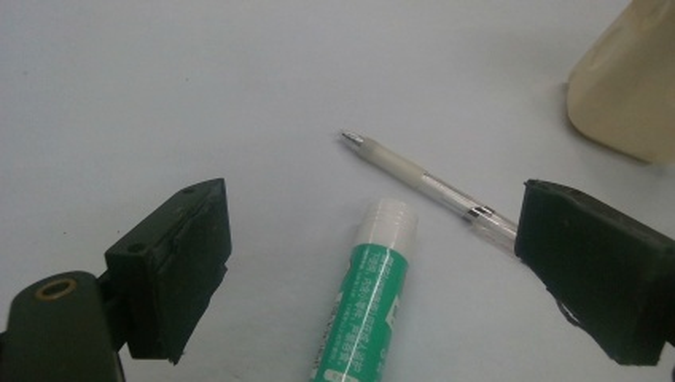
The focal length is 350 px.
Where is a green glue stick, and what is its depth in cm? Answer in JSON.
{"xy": [366, 300], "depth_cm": 12.9}
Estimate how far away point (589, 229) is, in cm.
7.4
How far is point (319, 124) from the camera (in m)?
0.207
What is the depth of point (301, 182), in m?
0.183
